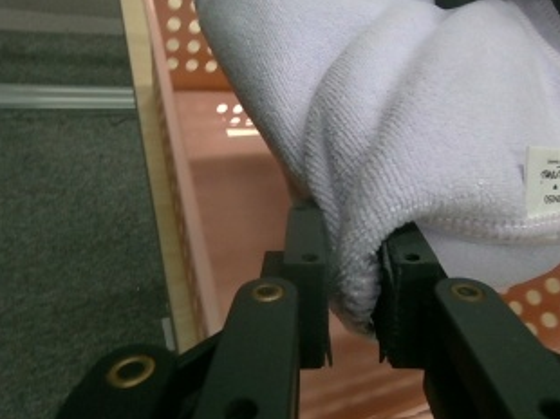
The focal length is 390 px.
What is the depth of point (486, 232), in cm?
11.8
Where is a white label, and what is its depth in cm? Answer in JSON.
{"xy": [555, 181], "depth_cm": 13.3}
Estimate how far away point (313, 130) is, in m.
0.106
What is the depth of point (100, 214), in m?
0.945
